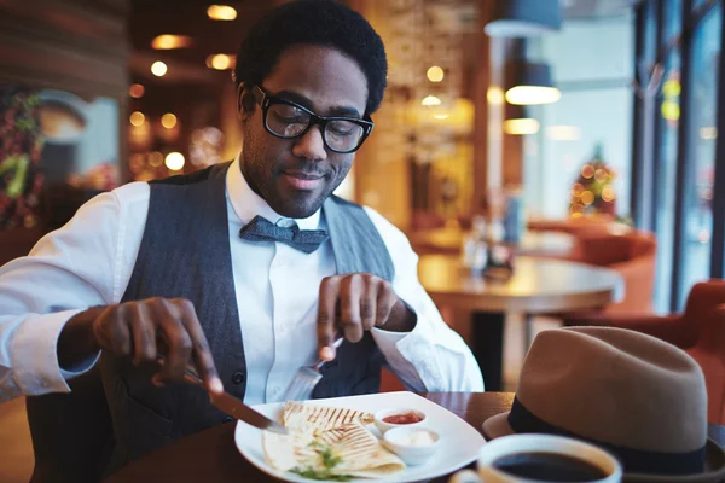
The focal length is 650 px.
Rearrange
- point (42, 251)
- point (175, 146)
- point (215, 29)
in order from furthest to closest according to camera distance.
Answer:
1. point (175, 146)
2. point (215, 29)
3. point (42, 251)

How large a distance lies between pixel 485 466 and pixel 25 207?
4.53 m

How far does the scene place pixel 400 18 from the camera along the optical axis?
22.3ft

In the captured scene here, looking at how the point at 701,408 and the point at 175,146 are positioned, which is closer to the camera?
the point at 701,408

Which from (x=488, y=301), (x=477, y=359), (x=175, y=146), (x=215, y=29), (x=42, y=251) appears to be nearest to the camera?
(x=42, y=251)

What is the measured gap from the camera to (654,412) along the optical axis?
0.81 m

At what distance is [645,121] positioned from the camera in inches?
357

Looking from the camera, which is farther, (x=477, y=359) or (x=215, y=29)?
(x=215, y=29)

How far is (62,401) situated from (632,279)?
3.28 m

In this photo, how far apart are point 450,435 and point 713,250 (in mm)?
4549

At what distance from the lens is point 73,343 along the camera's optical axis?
1.13 meters

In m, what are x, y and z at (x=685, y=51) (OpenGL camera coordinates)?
(3.05, 1.79, -6.14)

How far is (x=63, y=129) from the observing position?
4.88m

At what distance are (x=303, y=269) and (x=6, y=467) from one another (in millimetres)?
1125

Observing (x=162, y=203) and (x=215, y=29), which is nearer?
(x=162, y=203)

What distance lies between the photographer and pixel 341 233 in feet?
5.27

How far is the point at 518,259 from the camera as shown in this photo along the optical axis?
12.6ft

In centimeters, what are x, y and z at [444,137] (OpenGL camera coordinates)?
(89, 114, -710)

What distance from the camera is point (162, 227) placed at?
1410mm

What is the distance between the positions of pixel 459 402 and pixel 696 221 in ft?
17.7

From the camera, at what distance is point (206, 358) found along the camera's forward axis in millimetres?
983

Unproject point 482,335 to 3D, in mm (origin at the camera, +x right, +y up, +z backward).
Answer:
(638, -497, -3459)

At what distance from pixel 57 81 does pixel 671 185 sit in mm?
6422
